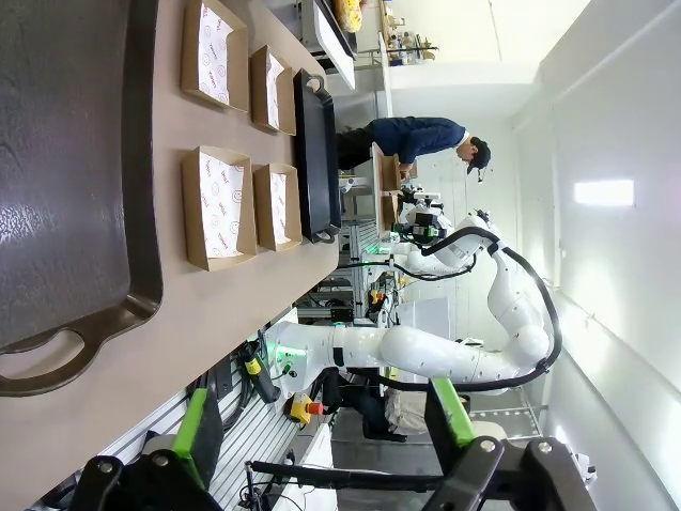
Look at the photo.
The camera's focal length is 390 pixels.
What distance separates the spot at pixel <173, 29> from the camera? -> 38.8 centimetres
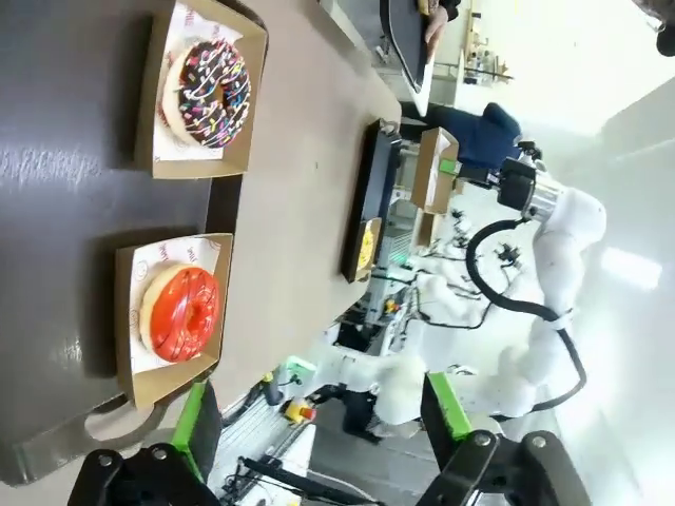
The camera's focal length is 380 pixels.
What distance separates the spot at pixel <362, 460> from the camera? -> 343.9 centimetres
